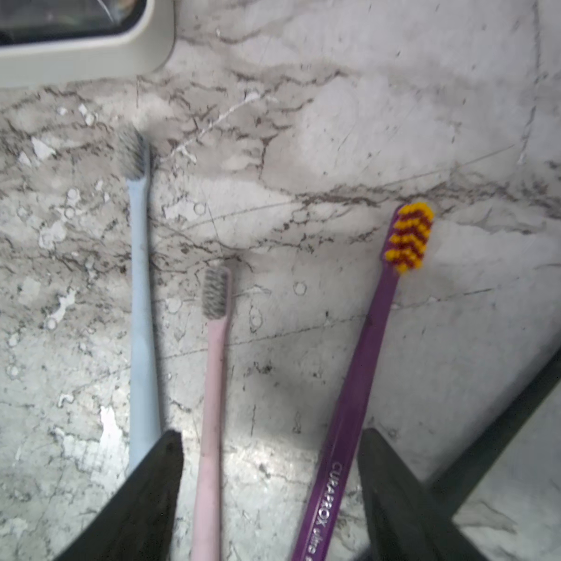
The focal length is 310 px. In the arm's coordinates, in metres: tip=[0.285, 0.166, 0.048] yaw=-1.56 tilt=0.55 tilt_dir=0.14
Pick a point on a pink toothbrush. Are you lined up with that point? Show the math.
Pink toothbrush: pixel (216, 389)
Going straight down, the gripper lands at: (279, 411)
Error right in the picture ~ -0.027 m
Error up in the picture ~ 0.007 m
Picture right, in the arm's axes = (cos(yaw), sin(yaw)) = (cos(-1.56), sin(-1.56)) = (0.011, -1.000)
Picture up, in the arm's axes = (-sin(yaw), cos(yaw)) = (1.000, 0.011)
Move = error right * picture right + error up * picture up = -0.027 * (0.011, -1.000) + 0.007 * (1.000, 0.011) = (0.007, 0.027) m
Target = tip + move = (0.285, 0.166) + (0.007, 0.027) = (0.292, 0.193) m
Length of the move = sqrt(0.007**2 + 0.027**2) = 0.028 m
Lined up (within 0.02 m)? 0.028 >= 0.02, so no
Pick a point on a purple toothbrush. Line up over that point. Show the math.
Purple toothbrush: pixel (358, 389)
Going straight down, the gripper lands at: (279, 411)
Error right in the picture ~ 0.030 m
Error up in the picture ~ 0.011 m
Picture right, in the arm's axes = (cos(yaw), sin(yaw)) = (cos(-1.56), sin(-1.56)) = (0.011, -1.000)
Picture up, in the arm's axes = (-sin(yaw), cos(yaw)) = (1.000, 0.011)
Move = error right * picture right + error up * picture up = 0.030 * (0.011, -1.000) + 0.011 * (1.000, 0.011) = (0.011, -0.030) m
Target = tip + move = (0.285, 0.166) + (0.011, -0.030) = (0.296, 0.136) m
Length of the move = sqrt(0.011**2 + (-0.030)**2) = 0.032 m
Lined up before moving (within 0.02 m)? 0.032 >= 0.02, so no
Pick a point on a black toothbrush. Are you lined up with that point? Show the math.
Black toothbrush: pixel (537, 389)
Going straight down, the gripper lands at: (279, 411)
Error right in the picture ~ 0.098 m
Error up in the picture ~ 0.012 m
Picture right, in the arm's axes = (cos(yaw), sin(yaw)) = (cos(-1.56), sin(-1.56)) = (0.011, -1.000)
Picture up, in the arm's axes = (-sin(yaw), cos(yaw)) = (1.000, 0.011)
Move = error right * picture right + error up * picture up = 0.098 * (0.011, -1.000) + 0.012 * (1.000, 0.011) = (0.013, -0.098) m
Target = tip + move = (0.285, 0.166) + (0.013, -0.098) = (0.298, 0.068) m
Length of the move = sqrt(0.013**2 + (-0.098)**2) = 0.099 m
Lined up (within 0.02 m)? 0.099 >= 0.02, so no
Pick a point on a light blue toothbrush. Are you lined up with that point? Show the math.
Light blue toothbrush: pixel (140, 291)
Going straight down, the gripper lands at: (279, 411)
Error right in the picture ~ -0.061 m
Error up in the picture ~ 0.046 m
Picture right, in the arm's axes = (cos(yaw), sin(yaw)) = (cos(-1.56), sin(-1.56)) = (0.011, -1.000)
Picture up, in the arm's axes = (-sin(yaw), cos(yaw)) = (1.000, 0.011)
Move = error right * picture right + error up * picture up = -0.061 * (0.011, -1.000) + 0.046 * (1.000, 0.011) = (0.045, 0.062) m
Target = tip + move = (0.285, 0.166) + (0.045, 0.062) = (0.330, 0.228) m
Length of the move = sqrt(0.045**2 + 0.062**2) = 0.077 m
Lined up (within 0.02 m)? 0.077 >= 0.02, so no
